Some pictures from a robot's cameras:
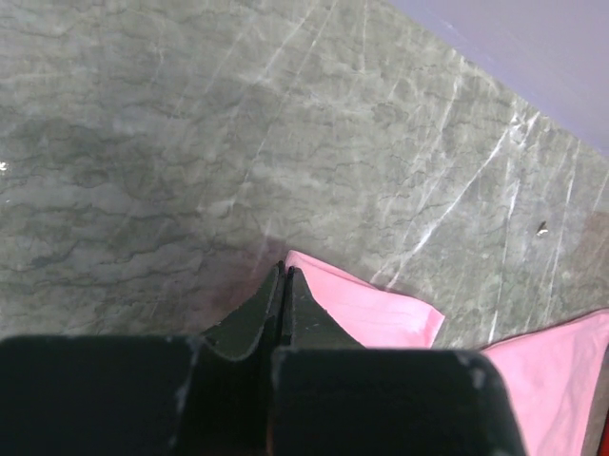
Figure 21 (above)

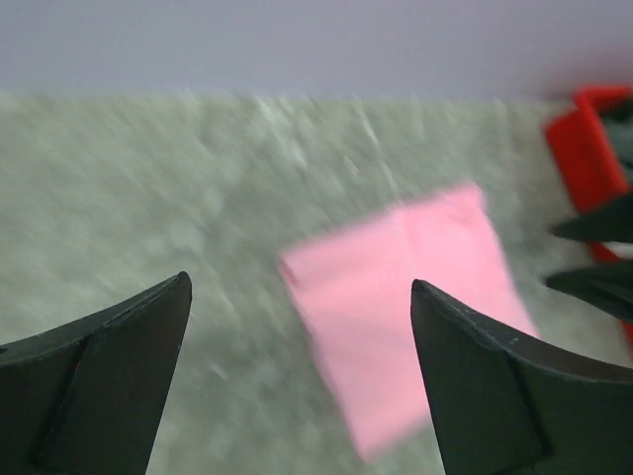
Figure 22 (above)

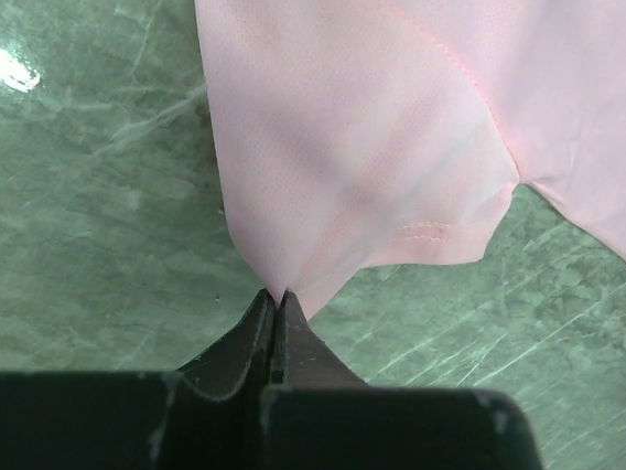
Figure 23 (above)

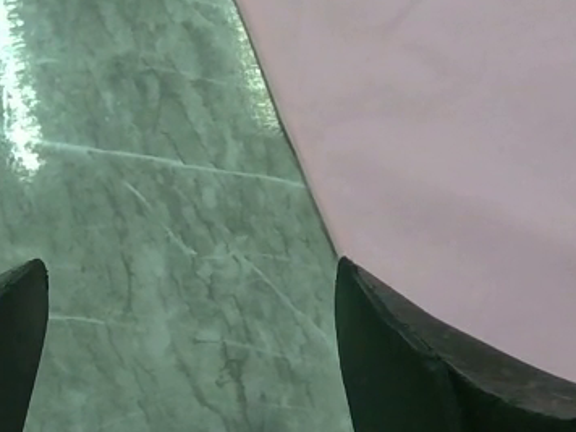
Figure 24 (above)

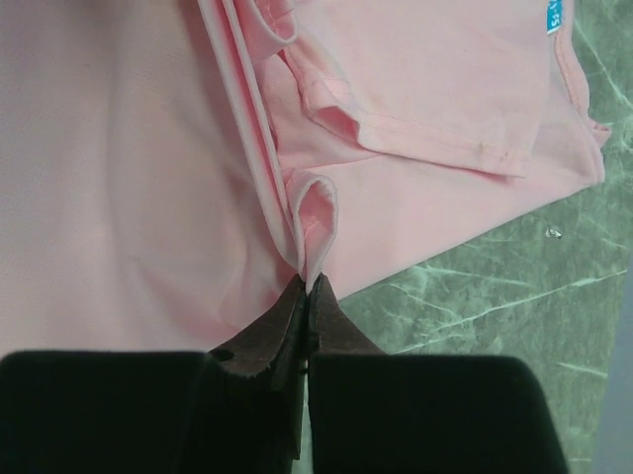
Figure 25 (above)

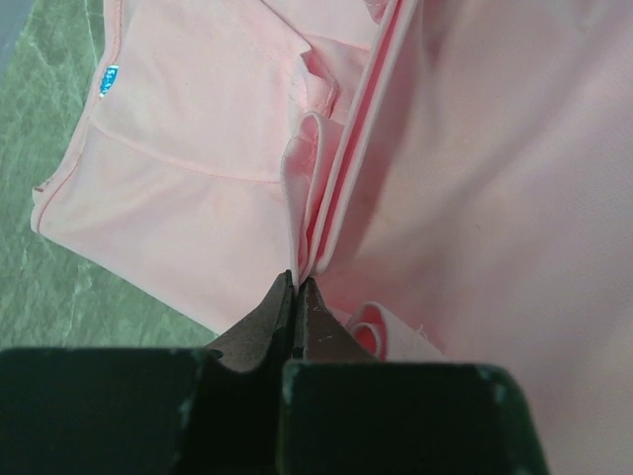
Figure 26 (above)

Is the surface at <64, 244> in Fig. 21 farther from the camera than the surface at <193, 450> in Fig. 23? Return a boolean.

true

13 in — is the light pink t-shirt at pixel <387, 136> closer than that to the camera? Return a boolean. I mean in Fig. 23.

true

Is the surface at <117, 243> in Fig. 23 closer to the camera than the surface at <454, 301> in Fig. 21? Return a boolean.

true

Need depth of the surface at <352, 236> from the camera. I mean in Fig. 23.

7.6 in

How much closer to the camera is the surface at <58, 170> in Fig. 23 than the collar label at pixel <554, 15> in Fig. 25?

3.6 in

